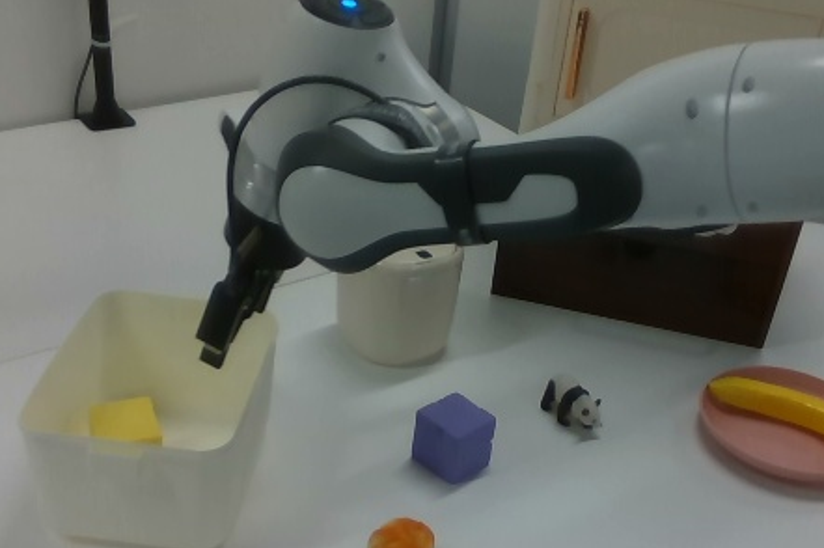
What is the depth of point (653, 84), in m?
0.691
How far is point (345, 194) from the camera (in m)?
0.741
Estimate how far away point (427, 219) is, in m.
0.731
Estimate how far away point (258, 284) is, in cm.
97.3
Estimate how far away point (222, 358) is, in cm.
100.0
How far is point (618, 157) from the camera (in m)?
0.676
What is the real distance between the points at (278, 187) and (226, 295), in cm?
18.5
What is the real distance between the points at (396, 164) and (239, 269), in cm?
26.0
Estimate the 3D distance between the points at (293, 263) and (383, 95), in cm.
19.0
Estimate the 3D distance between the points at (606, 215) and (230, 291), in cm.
36.2
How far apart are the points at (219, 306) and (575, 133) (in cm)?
37.1
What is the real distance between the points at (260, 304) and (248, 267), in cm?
13.4
